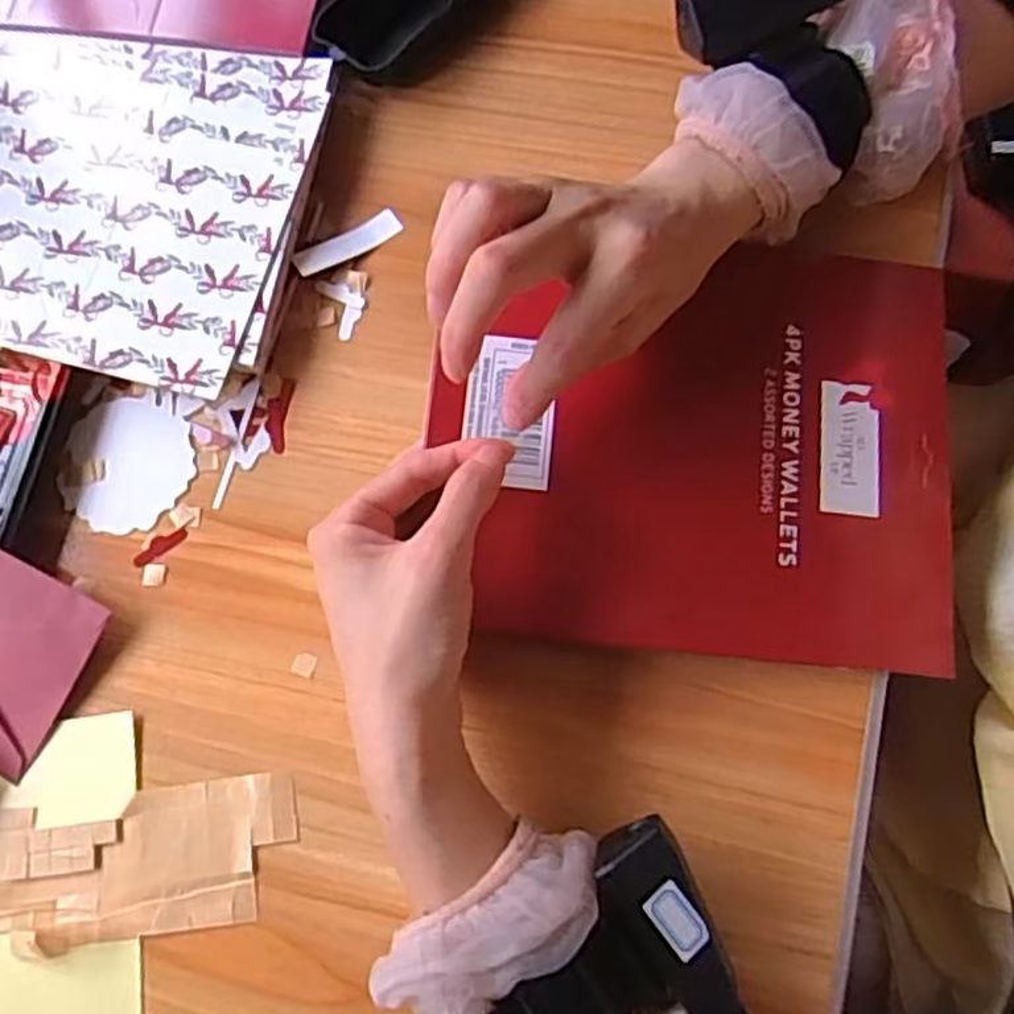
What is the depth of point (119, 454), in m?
0.429
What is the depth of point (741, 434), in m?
0.381
